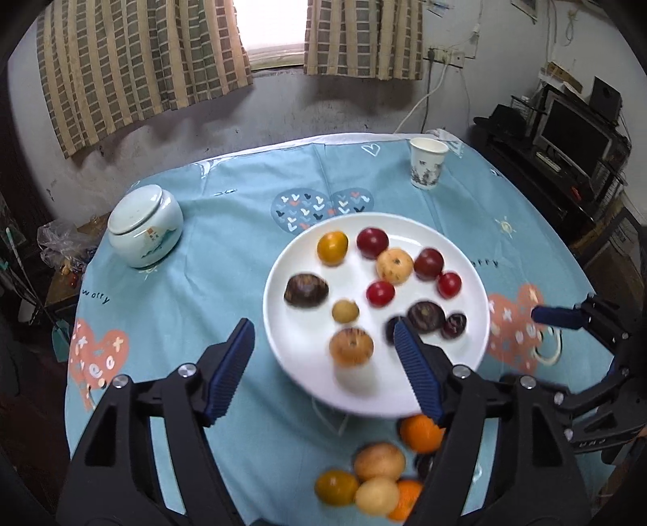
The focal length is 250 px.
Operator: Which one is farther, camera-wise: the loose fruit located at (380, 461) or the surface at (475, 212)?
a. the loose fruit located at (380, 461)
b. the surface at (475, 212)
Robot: b
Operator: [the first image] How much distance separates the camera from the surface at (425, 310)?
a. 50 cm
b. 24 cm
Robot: b
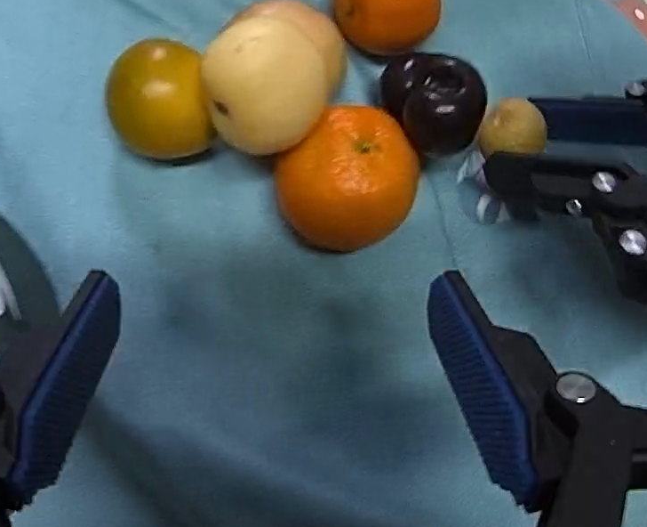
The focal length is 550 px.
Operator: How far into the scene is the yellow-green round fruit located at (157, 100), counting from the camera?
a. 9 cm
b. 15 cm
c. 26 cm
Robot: b
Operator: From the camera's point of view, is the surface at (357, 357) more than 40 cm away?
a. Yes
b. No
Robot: b
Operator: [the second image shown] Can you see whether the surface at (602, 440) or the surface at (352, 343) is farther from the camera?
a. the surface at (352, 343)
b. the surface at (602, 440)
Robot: a
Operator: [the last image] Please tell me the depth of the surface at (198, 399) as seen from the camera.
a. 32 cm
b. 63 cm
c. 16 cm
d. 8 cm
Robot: c
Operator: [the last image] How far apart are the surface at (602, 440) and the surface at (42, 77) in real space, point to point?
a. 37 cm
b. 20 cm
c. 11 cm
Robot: b
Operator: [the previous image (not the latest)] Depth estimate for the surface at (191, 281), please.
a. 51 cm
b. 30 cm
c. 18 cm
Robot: b
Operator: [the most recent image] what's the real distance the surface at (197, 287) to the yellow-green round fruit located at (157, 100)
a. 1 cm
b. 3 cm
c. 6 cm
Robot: c
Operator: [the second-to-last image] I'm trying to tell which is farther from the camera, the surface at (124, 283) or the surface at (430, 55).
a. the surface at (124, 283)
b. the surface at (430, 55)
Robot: b
